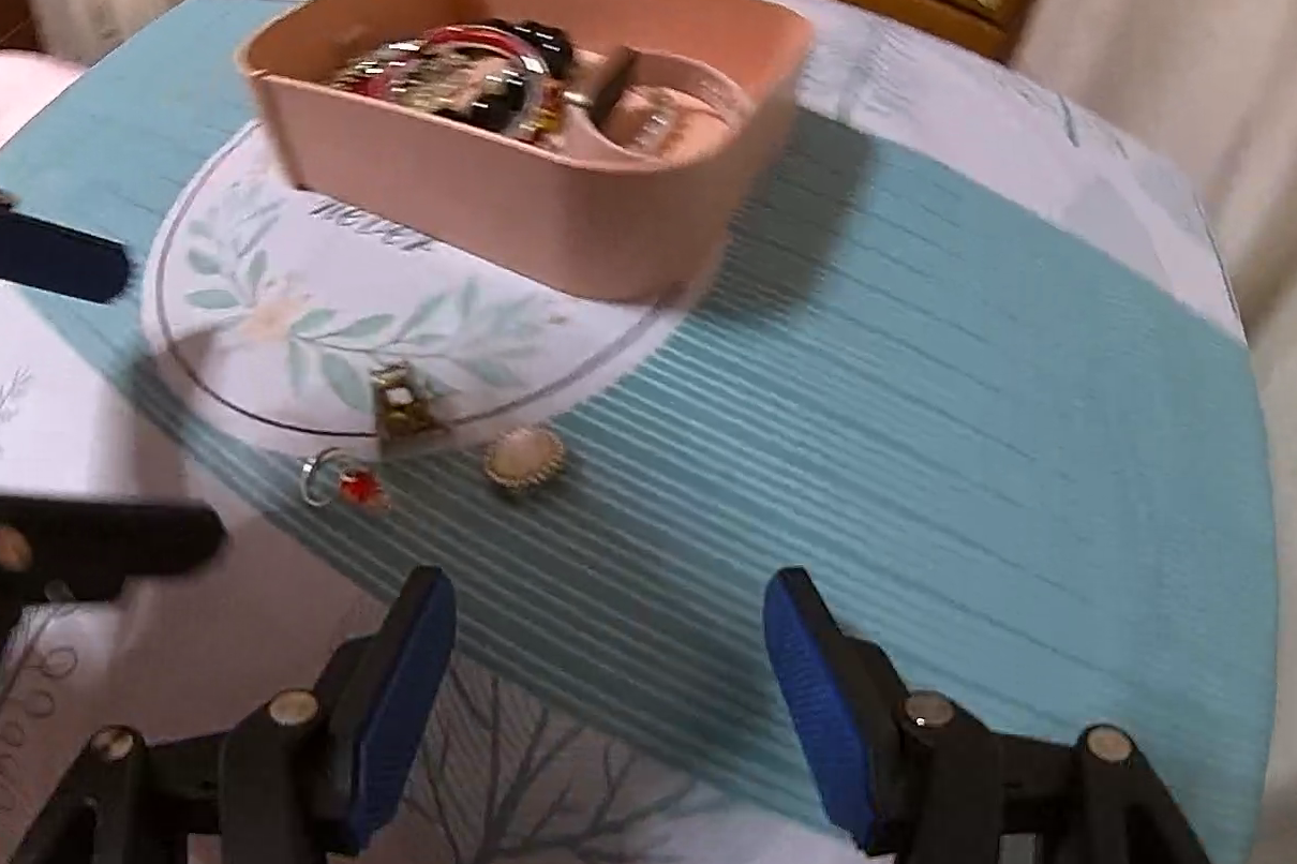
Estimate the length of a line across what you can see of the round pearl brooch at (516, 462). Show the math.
Real size ≈ 1.9 cm
Edges: (486, 478), (562, 440)
Apparent size = √((562 - 486)² + (478 - 440)²) = 85 px
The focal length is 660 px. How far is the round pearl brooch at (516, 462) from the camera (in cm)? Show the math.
Depth = focal length × real size / apparent size = 660 × 1.9 / 85 = 14.8 cm
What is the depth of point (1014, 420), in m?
0.162
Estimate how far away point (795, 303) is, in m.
0.181
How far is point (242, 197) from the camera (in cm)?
20.5
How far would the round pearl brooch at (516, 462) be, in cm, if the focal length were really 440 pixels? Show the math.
Depth = focal length × real size / apparent size = 440 × 1.9 / 85 = 9.8 cm
